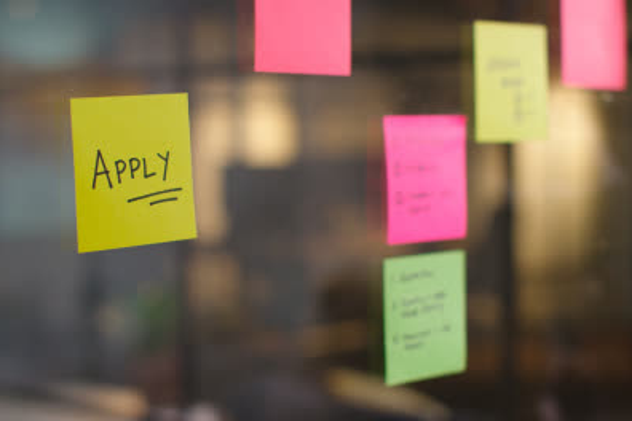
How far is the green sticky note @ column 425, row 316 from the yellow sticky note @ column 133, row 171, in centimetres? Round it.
Roughly 20 centimeters.
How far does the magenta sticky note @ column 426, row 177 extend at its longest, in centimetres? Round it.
Roughly 8 centimeters.
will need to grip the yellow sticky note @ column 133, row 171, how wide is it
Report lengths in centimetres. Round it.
Roughly 8 centimeters.
